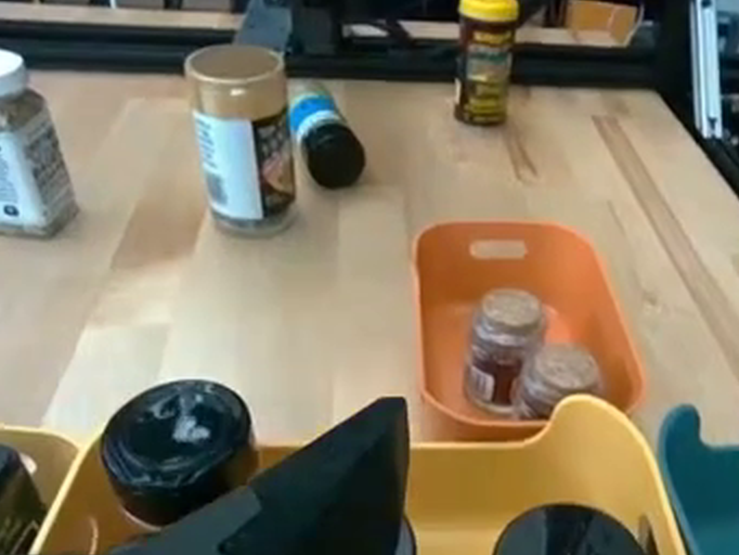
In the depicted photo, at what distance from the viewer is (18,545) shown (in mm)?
255

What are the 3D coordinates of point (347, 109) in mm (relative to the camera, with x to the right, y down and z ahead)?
(-16, -154, 669)

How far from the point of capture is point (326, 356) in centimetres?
40.9

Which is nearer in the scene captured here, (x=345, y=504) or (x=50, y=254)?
(x=345, y=504)

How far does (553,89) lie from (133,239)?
0.438 meters

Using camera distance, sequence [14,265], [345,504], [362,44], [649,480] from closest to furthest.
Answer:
[345,504], [649,480], [14,265], [362,44]

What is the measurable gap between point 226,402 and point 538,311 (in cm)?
16.7

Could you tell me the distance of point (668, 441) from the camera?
0.257 meters

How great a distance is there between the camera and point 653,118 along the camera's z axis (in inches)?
26.33

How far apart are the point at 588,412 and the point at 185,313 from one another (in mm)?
261

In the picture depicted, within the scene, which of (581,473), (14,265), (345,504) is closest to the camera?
(345,504)

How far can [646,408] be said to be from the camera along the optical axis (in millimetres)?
370

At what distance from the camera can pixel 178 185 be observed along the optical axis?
0.558m

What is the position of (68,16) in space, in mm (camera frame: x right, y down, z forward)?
(-313, -277, 827)

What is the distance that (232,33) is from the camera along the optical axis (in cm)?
78.0

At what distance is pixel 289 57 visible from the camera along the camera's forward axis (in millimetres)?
711

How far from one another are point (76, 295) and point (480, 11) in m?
0.375

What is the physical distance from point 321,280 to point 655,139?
36.5 cm

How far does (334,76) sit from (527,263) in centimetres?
37.5

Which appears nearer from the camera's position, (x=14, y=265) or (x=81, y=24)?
(x=14, y=265)

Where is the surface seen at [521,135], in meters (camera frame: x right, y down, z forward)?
(0.139, -0.129, 0.632)

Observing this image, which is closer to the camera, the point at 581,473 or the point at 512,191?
the point at 581,473

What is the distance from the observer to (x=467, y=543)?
303mm
